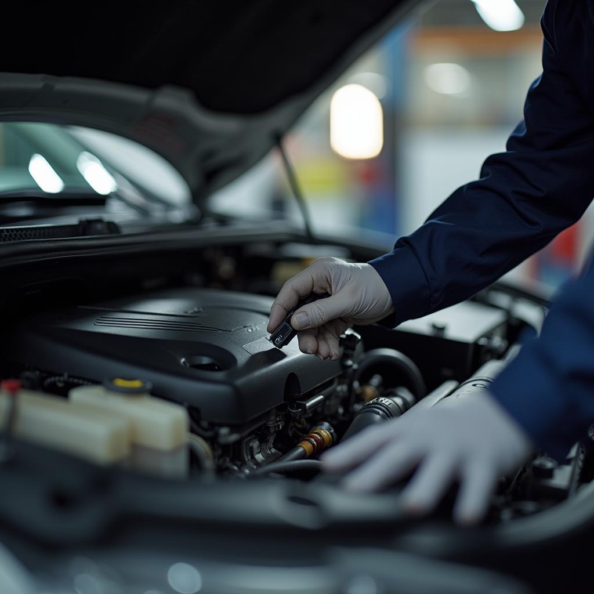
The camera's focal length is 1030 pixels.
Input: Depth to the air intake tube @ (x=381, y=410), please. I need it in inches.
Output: 44.3 in
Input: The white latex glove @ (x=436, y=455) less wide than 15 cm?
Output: Yep
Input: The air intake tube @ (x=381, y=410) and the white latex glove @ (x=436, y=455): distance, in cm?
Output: 28.7 cm
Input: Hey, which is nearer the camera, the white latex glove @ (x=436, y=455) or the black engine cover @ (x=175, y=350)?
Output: The white latex glove
